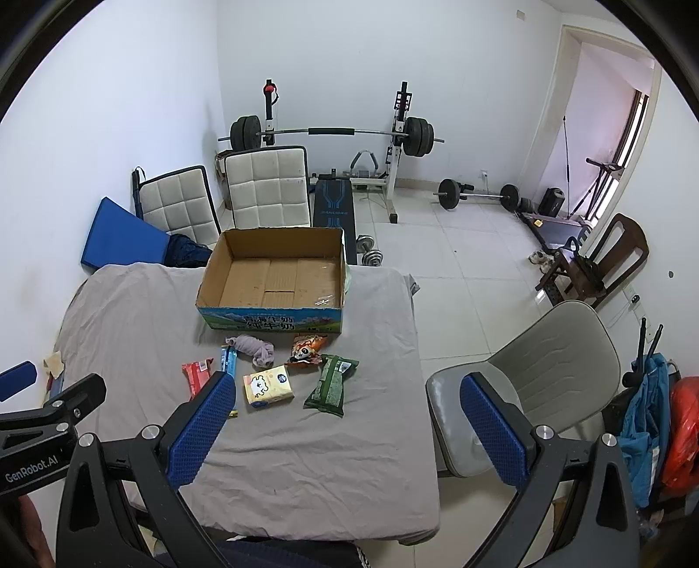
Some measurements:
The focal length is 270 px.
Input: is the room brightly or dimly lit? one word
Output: Brightly
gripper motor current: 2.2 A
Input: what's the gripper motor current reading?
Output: It reads 2.2 A
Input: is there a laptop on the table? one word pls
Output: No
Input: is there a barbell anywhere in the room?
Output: Yes, there's a barbell in the room.
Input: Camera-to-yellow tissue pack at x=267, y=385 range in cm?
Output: 50.2 cm
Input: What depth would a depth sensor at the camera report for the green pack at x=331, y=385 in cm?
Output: 52.4 cm
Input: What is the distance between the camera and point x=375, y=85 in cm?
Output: 153.9 cm
